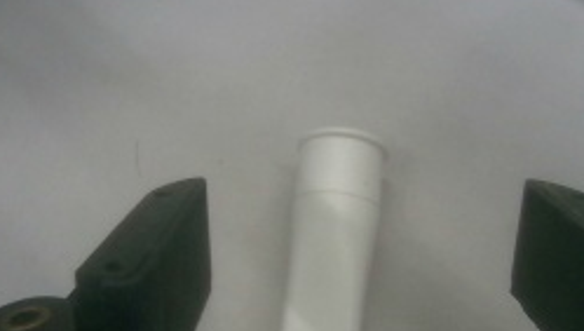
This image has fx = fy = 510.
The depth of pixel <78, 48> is 19.9 cm.
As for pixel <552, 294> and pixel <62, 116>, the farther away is pixel <62, 116>.
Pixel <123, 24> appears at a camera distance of 20.1 cm.
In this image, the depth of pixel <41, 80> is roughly 19.5 cm.
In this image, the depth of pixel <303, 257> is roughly 12.9 cm.
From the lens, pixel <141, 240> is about 7.5 cm away.
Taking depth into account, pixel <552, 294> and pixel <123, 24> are 17.7 cm apart.
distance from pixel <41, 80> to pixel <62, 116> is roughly 2.0 cm
